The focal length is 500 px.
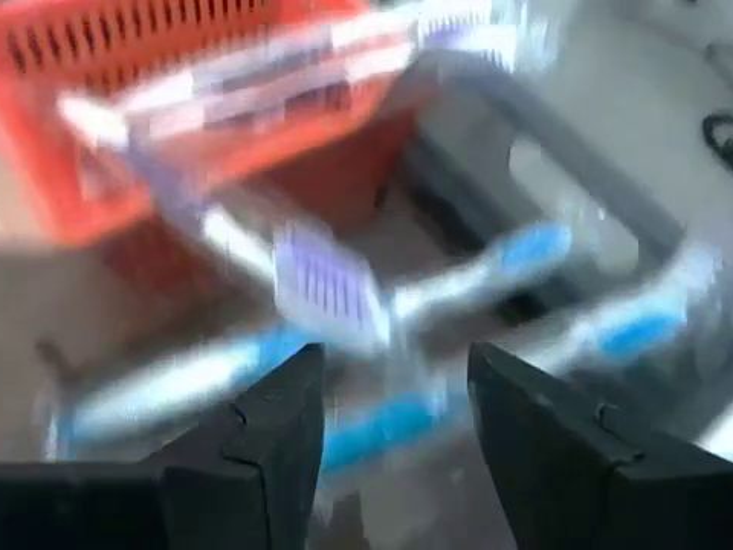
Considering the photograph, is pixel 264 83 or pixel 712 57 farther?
pixel 712 57

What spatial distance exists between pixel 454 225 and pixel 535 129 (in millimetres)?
58

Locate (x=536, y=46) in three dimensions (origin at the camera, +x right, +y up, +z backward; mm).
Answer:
(64, 86, -188)

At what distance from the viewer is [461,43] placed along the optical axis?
0.560 feet

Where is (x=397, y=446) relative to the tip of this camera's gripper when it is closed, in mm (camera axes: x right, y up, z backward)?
(3, -30, -32)

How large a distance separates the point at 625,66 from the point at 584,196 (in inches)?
81.32

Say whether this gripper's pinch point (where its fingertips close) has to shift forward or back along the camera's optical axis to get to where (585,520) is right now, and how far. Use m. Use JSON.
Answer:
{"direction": "back", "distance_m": 0.046}

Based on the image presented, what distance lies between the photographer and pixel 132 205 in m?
0.142

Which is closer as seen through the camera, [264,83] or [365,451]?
[365,451]

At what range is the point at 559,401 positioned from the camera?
76mm

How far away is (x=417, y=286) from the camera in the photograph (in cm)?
17.1

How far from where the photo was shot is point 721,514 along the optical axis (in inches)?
1.73

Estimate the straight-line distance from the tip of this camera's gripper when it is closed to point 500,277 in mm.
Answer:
69

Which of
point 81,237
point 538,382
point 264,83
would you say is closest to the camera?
point 538,382

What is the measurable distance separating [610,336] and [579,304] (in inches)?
0.98

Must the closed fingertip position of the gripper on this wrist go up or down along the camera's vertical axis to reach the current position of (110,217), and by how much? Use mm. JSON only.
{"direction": "up", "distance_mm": 35}

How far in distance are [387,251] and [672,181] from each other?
1685 mm

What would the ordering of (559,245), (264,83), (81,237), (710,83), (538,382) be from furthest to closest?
1. (710,83)
2. (264,83)
3. (559,245)
4. (81,237)
5. (538,382)

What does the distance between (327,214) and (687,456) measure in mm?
161

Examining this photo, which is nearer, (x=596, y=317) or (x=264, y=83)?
(x=596, y=317)

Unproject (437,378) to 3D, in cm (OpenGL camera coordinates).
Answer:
(2.1, -3.1, -15.1)

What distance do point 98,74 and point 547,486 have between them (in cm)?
22.7

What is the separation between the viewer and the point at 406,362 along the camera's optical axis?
0.158 meters

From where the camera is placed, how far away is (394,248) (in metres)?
0.221

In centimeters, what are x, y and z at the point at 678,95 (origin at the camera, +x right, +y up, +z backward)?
(113.9, 65.6, -183.6)

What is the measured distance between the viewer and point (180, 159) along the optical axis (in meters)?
0.162

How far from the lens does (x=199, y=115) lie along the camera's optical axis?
0.179 metres
